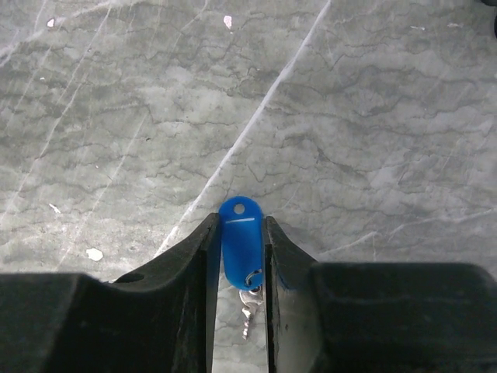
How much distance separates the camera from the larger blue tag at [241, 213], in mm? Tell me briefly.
149 millimetres from the camera.
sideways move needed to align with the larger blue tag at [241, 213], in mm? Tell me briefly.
From here, 3 millimetres left.
